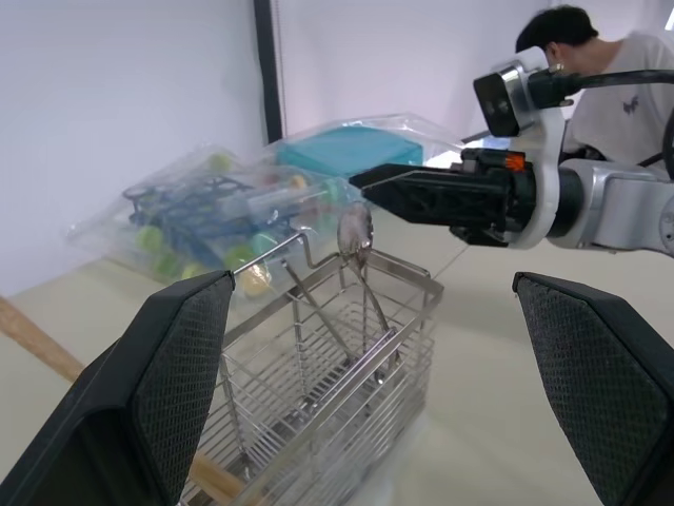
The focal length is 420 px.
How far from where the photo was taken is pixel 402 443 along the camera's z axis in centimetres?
33.1

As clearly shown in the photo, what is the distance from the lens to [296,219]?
21.04 inches

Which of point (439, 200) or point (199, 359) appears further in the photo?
point (439, 200)

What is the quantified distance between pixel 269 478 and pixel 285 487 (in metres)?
0.037

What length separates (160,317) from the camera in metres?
0.070

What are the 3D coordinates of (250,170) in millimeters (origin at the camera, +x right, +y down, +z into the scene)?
(-132, -131, 641)

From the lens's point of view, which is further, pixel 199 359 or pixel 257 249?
pixel 257 249

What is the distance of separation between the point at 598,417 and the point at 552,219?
194 millimetres

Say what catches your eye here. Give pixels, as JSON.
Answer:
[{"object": "person", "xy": [590, 41]}, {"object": "metal spoon", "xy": [356, 228]}]

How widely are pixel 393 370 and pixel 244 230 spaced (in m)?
0.292

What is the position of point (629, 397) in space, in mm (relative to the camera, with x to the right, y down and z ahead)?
(45, 22, 63)

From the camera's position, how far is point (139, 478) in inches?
2.48

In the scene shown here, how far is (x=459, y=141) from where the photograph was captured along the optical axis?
2.608 ft

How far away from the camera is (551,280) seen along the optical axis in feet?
0.298

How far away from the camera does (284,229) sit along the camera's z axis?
1.709ft

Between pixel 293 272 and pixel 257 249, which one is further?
pixel 257 249

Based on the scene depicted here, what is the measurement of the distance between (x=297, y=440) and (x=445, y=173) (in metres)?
0.154

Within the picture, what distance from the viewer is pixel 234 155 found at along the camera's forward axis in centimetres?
66.5
